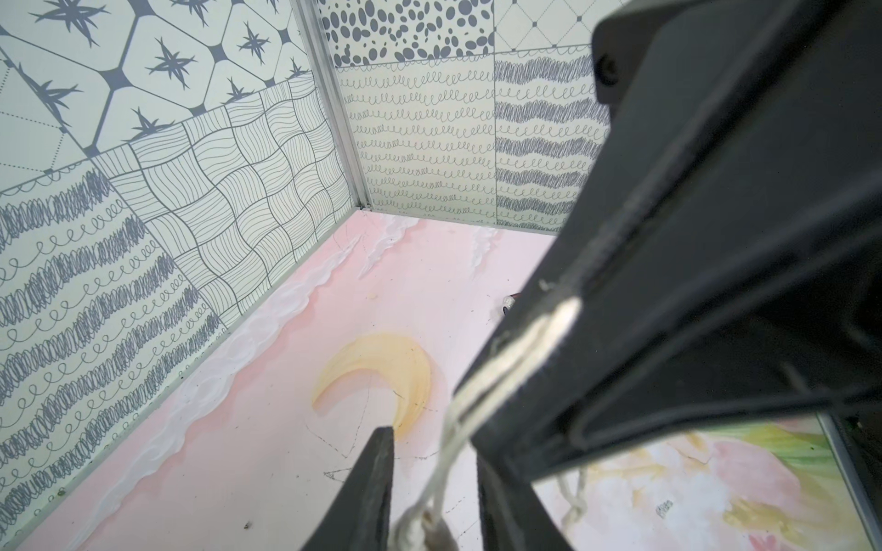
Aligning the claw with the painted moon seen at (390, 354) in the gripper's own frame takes 6 cm to the left and 20 cm down.
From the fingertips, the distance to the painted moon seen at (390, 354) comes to 34 cm.
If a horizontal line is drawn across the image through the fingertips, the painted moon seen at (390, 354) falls above it.
